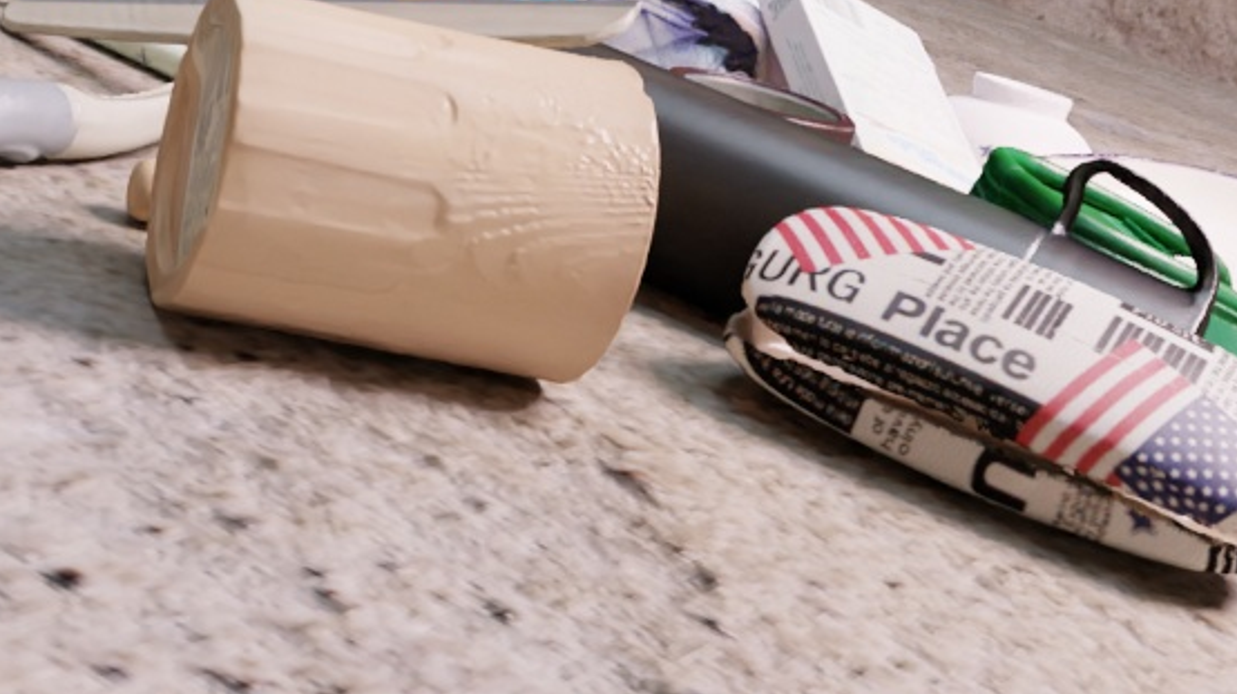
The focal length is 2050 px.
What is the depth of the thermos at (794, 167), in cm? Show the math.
Edges: (582, 53), (1214, 295)
Actual size across the view ~ 21.4 cm
Apparent size = sqrt((1214 - 582)**2 + (295 - 53)**2) = 677 px
Distance from the camera = focal length * actual size / apparent size = 2050 * 21.4 / 677 = 64.8 cm
